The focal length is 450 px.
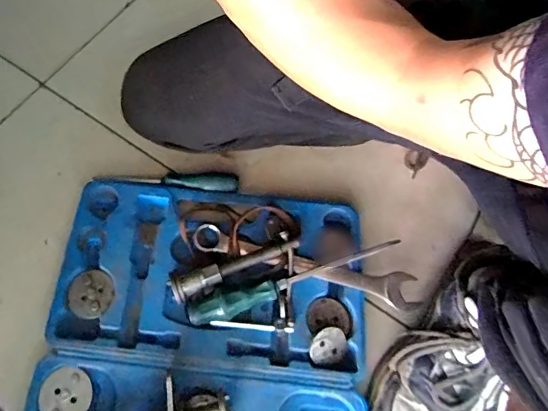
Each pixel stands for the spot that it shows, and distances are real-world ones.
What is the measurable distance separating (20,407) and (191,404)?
0.17 m

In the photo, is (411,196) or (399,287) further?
(411,196)

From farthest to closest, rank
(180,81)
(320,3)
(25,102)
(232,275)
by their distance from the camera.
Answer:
(25,102)
(232,275)
(180,81)
(320,3)

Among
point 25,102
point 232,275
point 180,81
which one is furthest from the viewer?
point 25,102

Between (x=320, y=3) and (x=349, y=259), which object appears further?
(x=349, y=259)

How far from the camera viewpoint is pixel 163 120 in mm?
480

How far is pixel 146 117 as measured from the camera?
1.604 feet

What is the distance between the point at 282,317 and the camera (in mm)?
509

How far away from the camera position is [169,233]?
0.54 m

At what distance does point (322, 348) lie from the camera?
513 mm

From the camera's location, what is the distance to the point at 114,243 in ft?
1.74

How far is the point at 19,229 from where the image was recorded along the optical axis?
0.54m

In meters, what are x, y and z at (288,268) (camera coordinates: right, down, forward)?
(0.013, 0.067, 0.527)

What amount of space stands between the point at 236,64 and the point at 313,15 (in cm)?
20.1

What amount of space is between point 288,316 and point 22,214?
1.157ft

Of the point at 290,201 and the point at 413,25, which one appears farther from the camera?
the point at 290,201

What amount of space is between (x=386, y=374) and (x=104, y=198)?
369mm

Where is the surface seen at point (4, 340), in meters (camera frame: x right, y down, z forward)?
(-0.299, 0.148, 0.491)

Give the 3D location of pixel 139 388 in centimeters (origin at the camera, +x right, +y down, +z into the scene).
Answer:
(-14.1, 18.6, 48.4)

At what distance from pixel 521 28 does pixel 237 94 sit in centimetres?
30.3

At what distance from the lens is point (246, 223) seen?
552 mm

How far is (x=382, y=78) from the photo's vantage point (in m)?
0.27
